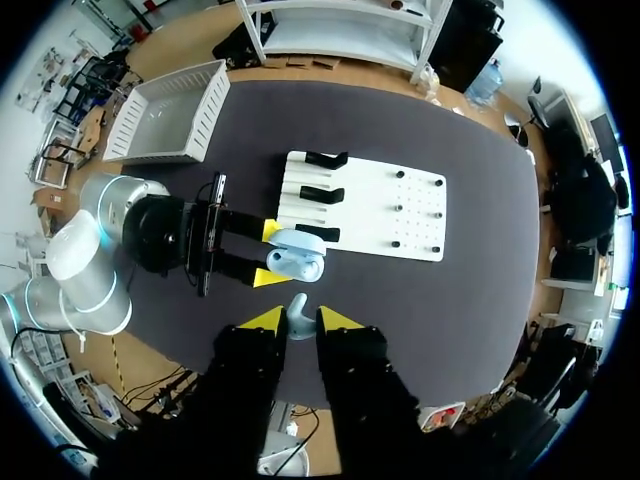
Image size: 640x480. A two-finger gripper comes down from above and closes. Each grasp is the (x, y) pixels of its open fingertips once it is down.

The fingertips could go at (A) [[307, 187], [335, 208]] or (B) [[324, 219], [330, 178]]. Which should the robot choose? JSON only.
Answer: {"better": "B", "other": "finger_hits_object"}

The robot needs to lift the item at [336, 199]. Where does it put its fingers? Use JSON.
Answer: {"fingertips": [[320, 210], [323, 185]]}

